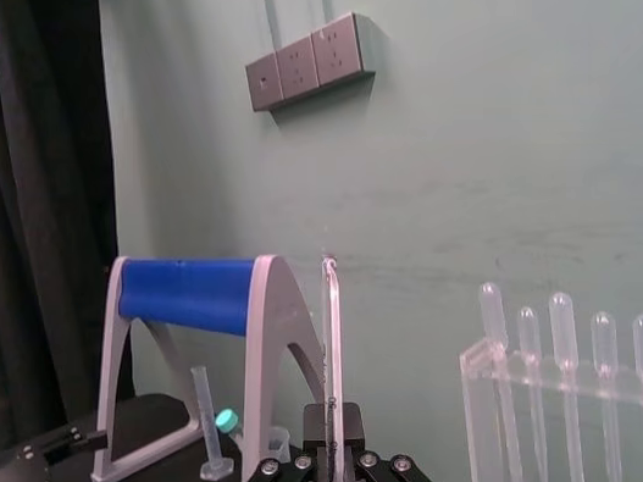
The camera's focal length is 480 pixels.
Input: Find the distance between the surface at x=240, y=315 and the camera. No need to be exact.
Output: I'd say 43 centimetres.
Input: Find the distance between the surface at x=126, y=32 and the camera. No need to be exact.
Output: I'd say 124 centimetres.
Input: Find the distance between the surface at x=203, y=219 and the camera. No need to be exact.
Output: I'd say 116 centimetres.
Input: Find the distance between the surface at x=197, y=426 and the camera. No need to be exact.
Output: I'd say 68 centimetres.
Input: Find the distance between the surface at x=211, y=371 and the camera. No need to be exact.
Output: I'd say 124 centimetres.
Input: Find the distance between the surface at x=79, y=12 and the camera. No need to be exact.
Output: I'd say 119 centimetres.
